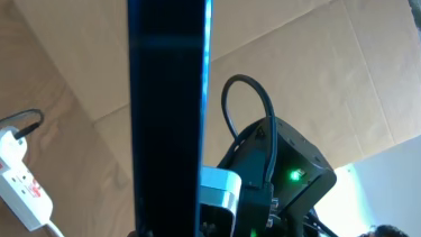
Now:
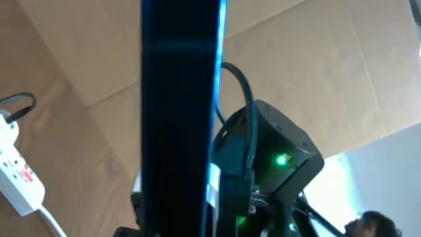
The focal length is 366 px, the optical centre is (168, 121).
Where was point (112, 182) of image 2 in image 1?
[119, 196]
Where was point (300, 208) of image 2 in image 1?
[309, 223]
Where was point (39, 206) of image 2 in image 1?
[47, 221]
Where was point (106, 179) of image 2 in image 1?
[113, 193]
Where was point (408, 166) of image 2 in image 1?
[417, 176]
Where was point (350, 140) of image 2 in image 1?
[357, 151]
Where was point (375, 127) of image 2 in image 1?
[382, 137]
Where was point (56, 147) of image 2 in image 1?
[63, 162]
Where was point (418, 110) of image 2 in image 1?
out of view
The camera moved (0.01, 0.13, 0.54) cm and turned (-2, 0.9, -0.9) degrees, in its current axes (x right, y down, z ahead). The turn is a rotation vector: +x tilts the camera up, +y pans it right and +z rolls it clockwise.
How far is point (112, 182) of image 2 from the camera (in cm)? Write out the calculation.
Match in image 1: (119, 196)
Lens distortion: small
Without the rotation = (119, 196) rotated by (2, -0.9, 0.9) degrees = (112, 182)
Disparity in x = 112 - 112 = 0 px, too small to triangulate
Estimated depth ≈ 90.0 cm
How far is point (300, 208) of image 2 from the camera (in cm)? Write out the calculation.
Match in image 1: (309, 223)
Lens distortion: small
Without the rotation = (309, 223) rotated by (2, -0.9, 0.9) degrees = (300, 211)
Disparity in y = 211 - 208 = 3 px, too small to triangulate
Estimated depth ≈ 32.8 cm
